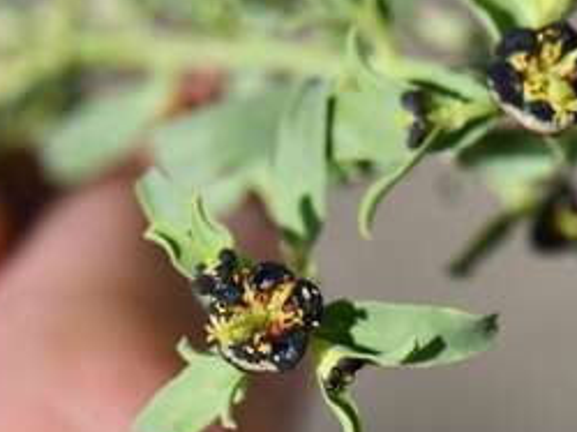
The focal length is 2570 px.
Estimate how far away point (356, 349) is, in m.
0.112
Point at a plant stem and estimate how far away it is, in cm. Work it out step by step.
Pixel: (204, 54)
Edges: (77, 47), (342, 61)
Span in the image = sqrt((342 - 77)^2 + (61 - 47)^2) = 265 px
Physical span: about 1.7 cm
Depth = focal length * physical span / span in the image = 2570 * 1.7 / 265 = 16.5 cm
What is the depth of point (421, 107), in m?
0.116
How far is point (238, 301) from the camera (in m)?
0.108
